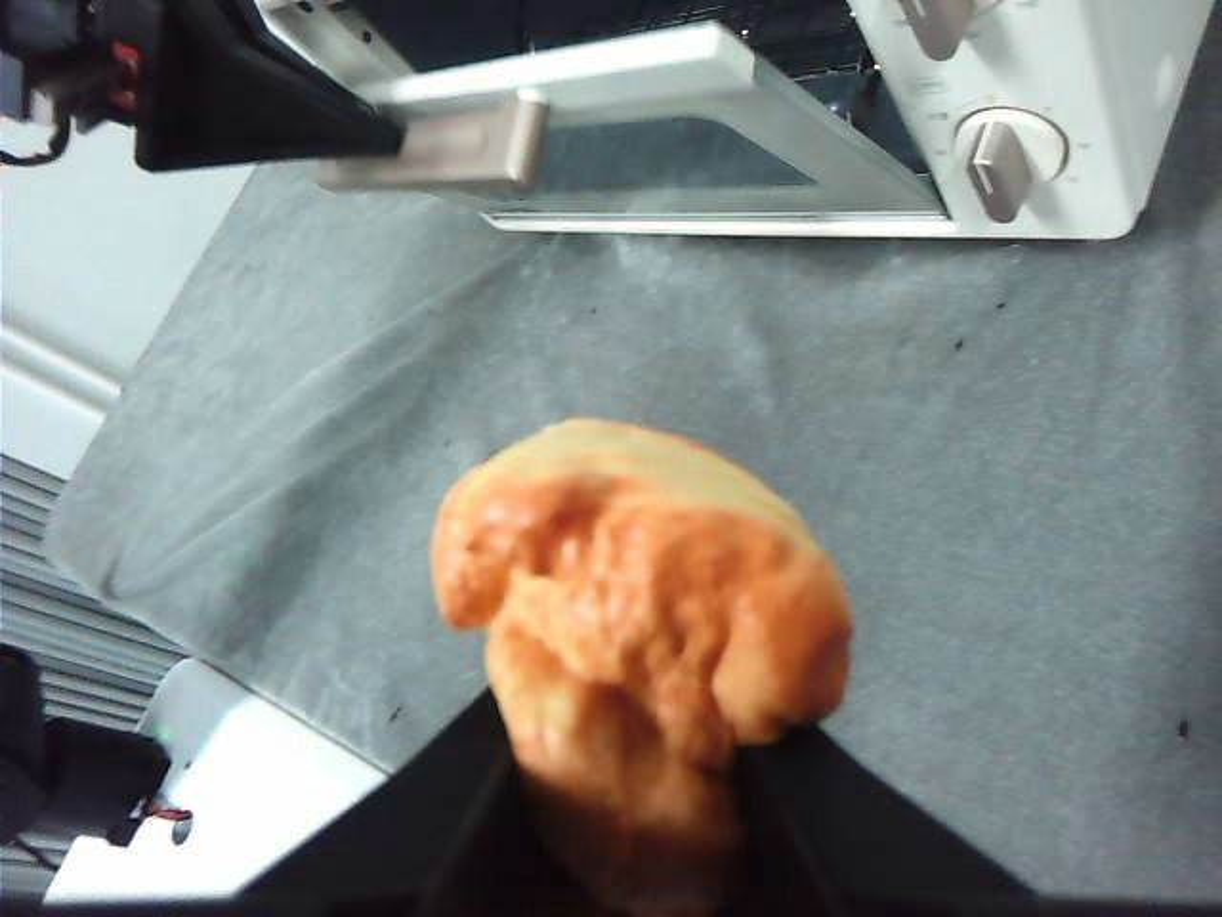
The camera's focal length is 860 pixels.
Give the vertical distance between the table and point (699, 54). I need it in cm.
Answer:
16.3cm
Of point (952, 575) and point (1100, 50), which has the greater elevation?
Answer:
Point (1100, 50)
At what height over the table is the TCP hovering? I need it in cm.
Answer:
21.2cm
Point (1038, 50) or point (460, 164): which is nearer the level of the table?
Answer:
Point (1038, 50)
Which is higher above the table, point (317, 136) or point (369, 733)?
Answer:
Point (317, 136)
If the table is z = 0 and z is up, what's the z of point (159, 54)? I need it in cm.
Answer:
24.1cm
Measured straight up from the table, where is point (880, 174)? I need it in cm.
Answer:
6.6cm
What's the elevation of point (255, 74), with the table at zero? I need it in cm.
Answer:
21.4cm
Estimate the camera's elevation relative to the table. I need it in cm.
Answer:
31.4cm
